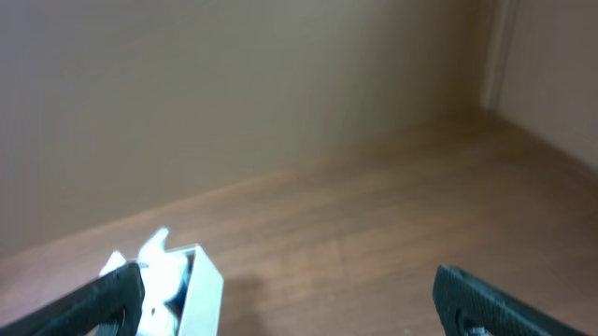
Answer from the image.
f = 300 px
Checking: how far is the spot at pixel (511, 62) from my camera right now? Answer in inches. Roughly 27.0 in from the viewpoint.
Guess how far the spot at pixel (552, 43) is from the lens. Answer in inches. That's 22.8 in.
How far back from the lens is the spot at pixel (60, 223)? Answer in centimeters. 79.0 cm.
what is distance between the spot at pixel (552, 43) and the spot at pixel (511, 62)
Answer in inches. Close to 4.2 in.
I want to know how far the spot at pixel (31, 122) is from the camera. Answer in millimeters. Somewhere near 637 mm.
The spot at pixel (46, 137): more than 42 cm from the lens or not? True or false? true
